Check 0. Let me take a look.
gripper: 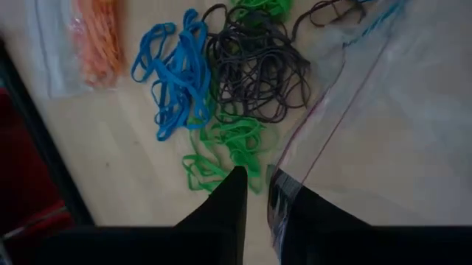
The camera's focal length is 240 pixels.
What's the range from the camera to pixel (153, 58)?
Its depth is about 29.5 centimeters.

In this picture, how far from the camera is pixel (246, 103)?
It's about 26.2 centimeters away.

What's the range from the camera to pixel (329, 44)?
Close to 22.7 centimeters.

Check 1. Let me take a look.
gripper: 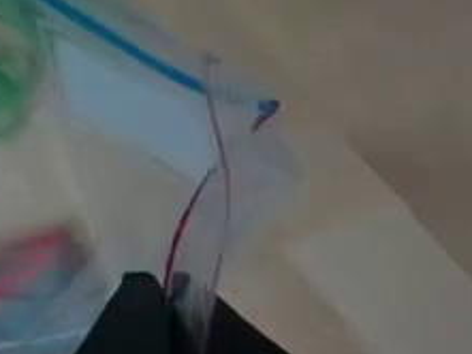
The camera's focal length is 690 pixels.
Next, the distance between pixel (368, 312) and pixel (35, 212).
Around 12.9 centimeters.

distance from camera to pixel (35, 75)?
Pixel (35, 75) sits about 23.7 centimeters away.

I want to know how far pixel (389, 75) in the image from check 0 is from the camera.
Approximately 21.4 centimeters.

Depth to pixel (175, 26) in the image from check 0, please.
Estimated at 28.1 centimeters.

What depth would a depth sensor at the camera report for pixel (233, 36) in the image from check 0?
24.4 centimeters, roughly.

